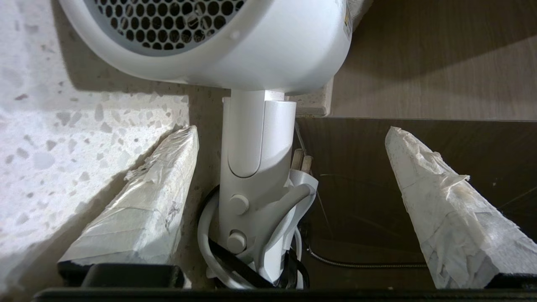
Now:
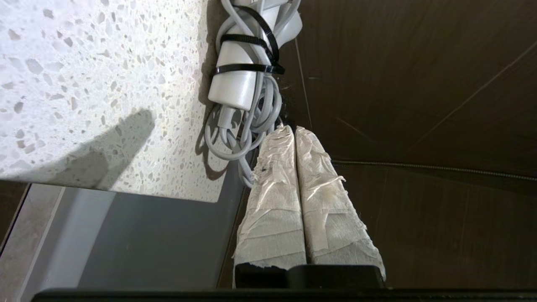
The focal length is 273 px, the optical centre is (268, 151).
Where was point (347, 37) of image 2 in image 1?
[383, 159]
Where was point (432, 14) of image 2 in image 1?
[487, 145]
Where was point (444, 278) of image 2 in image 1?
out of view
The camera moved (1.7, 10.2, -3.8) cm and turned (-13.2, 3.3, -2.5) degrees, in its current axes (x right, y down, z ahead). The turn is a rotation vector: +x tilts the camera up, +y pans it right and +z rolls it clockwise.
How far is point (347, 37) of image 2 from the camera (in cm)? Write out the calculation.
Match in image 1: (383, 159)
Lens distortion: small
Without the rotation = (383, 159) rotated by (13.2, -3.3, 2.5) degrees = (368, 101)
Shift in y = 101 - 37 = 64 px
Pixels from centre = 101 - 151 = -50 px
Depth = (focal length × move down - pixels from centre × move ahead) / shift = (273 × 10.2 - (-50) × (-3.8)) / 64 = (2784.6 - 190) / 64 = 2594.6 / 64 = 40.5 cm
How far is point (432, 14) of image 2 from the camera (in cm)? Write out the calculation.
Match in image 1: (487, 145)
Lens distortion: small
Without the rotation = (487, 145) rotated by (13.2, -3.3, 2.5) degrees = (469, 92)
Shift in y = 92 - 14 = 78 px
Pixels from centre = 92 - 151 = -59 px
Depth = (focal length × move down - pixels from centre × move ahead) / shift = (273 × 10.2 - (-59) × (-3.8)) / 78 = (2784.6 - 224.2) / 78 = 2560.4 / 78 = 32.8 cm
